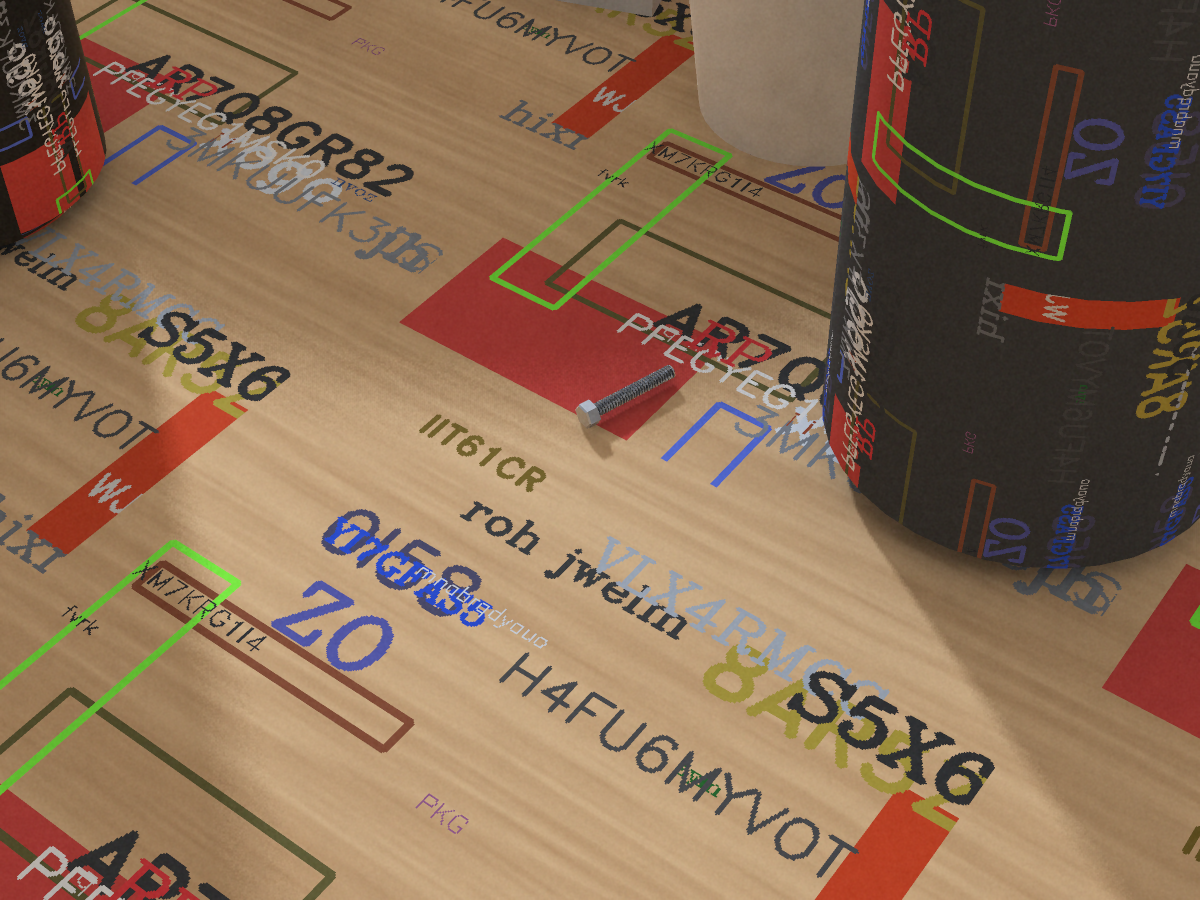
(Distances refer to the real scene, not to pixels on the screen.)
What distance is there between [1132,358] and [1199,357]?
1.2cm

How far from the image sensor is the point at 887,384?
31.2 cm

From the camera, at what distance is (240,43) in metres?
0.454

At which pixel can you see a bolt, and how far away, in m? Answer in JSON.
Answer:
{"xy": [622, 396], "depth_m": 0.358}

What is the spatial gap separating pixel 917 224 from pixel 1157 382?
4.7cm

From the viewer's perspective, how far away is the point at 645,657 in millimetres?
316

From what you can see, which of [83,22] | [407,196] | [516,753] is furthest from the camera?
[83,22]

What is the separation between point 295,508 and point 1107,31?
17.4 cm

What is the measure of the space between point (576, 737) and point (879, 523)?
0.074 meters

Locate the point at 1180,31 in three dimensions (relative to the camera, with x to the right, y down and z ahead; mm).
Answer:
(78, -56, 243)

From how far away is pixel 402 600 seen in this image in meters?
0.326

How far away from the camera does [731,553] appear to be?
33.3 cm

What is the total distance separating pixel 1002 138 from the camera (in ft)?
0.864

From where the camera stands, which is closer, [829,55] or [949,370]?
[949,370]

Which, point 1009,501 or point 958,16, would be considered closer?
point 958,16

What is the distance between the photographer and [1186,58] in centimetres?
24.5

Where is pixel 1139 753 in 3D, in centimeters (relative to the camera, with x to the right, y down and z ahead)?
(9.0, 5.1, 30.1)

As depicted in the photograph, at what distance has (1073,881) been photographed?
284mm
